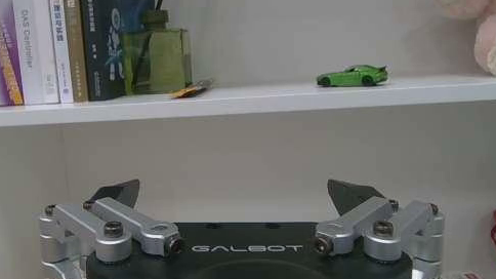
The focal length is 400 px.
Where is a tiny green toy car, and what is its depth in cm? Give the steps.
Position in the image: (353, 77)
Opposite edges: (319, 75), (387, 75)
Size in the image = 387 − 319 = 68 px
True size ≈ 7.8 cm
Depth = focal length × true size / size in the image = 400 × 7.8 / 68 = 45.9 cm
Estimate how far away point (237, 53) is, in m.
0.68
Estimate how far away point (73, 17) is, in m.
0.51
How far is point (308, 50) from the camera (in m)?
0.67
